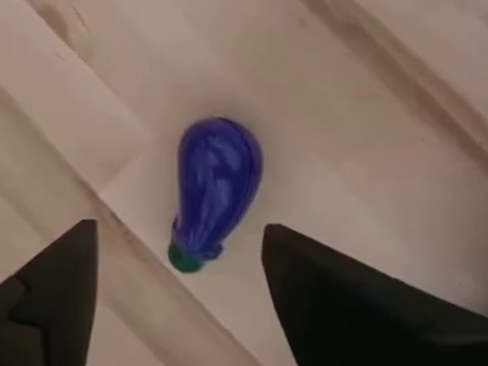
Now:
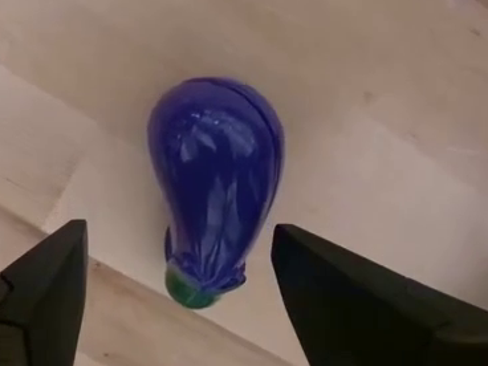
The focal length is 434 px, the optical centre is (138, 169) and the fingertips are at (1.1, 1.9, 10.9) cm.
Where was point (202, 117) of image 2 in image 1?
[213, 143]
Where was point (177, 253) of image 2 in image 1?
[179, 232]
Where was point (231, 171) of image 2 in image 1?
[221, 183]
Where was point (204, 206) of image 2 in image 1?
[200, 204]
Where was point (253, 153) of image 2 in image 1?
[237, 173]
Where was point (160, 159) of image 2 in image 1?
[181, 165]
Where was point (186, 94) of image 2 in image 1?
[207, 126]
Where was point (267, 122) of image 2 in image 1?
[250, 155]
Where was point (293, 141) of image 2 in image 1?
[270, 170]
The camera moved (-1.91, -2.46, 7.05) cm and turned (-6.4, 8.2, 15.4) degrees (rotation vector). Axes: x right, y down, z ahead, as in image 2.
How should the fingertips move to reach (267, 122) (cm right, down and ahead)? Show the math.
In image 1: (250, 155)
Lens distortion: small
Corrected for the turn = (250, 155) rotated by (6.4, -8.2, -15.4) degrees = (173, 87)
Shift in x = 173 − 267 = -94 px
Pixels from centre = 173 − 138 = 35 px
Depth = (focal length × move right − pixels from centre × move ahead) ÷ shift = (434 × (-1.91) − 35 × 7.05) ÷ (-94) = (-828.94 − 246.75) ÷ (-94) = -1075.69 ÷ (-94) = 11.4 cm
Right of the camera = (x − centre x) × depth ÷ focal length = (267 − 138) × 11.4 ÷ 434 = 3.4 cm
Down from the camera = (y − centre y) × depth ÷ focal length = (122 − 169) × 11.4 ÷ 434 = -1.2 cm
From the fingertips = (right, down, depth) − fingertips = (3.4, -1.2, 11.4) − (1.1, 1.9, 10.9) = (2.3, -3.1, 0.5) cm
Between the fingers? no
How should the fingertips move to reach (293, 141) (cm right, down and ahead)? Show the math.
In image 1: (270, 170)
Lens distortion: small
Corrected for the turn = (270, 170) rotated by (6.4, -8.2, -15.4) degrees = (195, 96)
Shift in x = 195 − 293 = -98 px
Pixels from centre = 195 − 138 = 57 px
Depth = (focal length × move right − pixels from centre × move ahead) ÷ shift = (434 × (-1.91) − 57 × 7.05) ÷ (-98) = (-828.94 − 401.85) ÷ (-98) = -1230.79 ÷ (-98) = 12.6 cm
Right of the camera = (x − centre x) × depth ÷ focal length = (293 − 138) × 12.6 ÷ 434 = 4.5 cm
Down from the camera = (y − centre y) × depth ÷ focal length = (141 − 169) × 12.6 ÷ 434 = -0.8 cm
From the fingertips = (right, down, depth) − fingertips = (4.5, -0.8, 12.6) − (1.1, 1.9, 10.9) = (3.4, -2.7, 1.7) cm
Between the fingers? no
